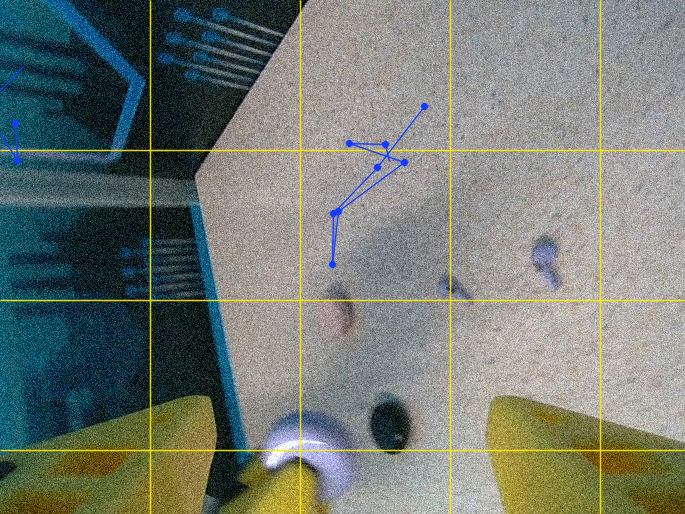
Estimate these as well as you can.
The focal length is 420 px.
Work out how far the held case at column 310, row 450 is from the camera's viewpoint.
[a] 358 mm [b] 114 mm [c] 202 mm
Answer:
[c] 202 mm
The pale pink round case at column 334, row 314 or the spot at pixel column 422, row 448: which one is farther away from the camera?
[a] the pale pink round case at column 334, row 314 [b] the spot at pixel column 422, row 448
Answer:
[a] the pale pink round case at column 334, row 314
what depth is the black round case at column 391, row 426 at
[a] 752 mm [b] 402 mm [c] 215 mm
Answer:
[b] 402 mm
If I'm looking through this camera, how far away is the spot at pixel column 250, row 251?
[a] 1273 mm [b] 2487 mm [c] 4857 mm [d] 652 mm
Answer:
[d] 652 mm
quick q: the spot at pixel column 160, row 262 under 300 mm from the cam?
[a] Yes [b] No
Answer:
[b] No
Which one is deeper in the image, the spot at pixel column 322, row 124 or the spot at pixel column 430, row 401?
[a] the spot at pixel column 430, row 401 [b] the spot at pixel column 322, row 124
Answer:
[b] the spot at pixel column 322, row 124
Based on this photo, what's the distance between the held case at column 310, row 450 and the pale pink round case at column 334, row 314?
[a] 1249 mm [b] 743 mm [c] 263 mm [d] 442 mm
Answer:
[c] 263 mm
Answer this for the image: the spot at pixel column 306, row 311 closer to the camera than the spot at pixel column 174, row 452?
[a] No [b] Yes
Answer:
[a] No
